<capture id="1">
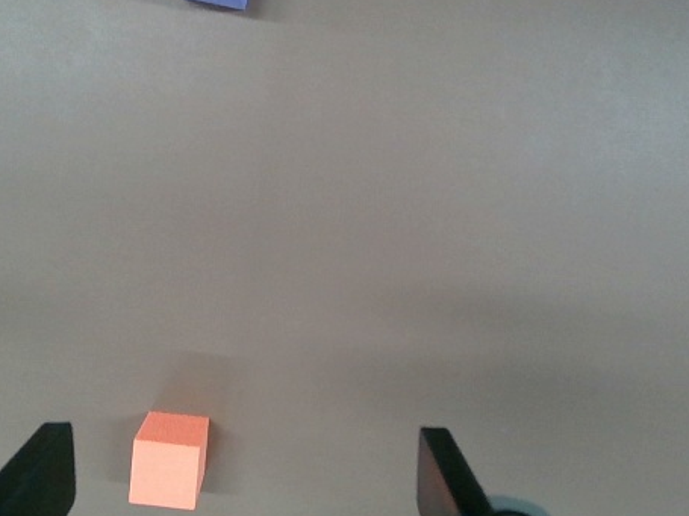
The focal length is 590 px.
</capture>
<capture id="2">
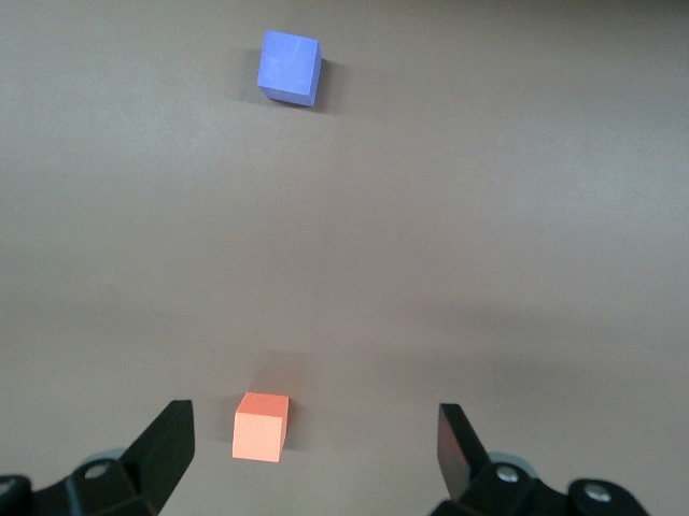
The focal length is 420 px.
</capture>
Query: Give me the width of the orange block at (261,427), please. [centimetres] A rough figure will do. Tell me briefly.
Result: Around 7 cm, I'd say.
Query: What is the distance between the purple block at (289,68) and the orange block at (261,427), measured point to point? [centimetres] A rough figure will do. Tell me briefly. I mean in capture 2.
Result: Estimated: 43 cm.
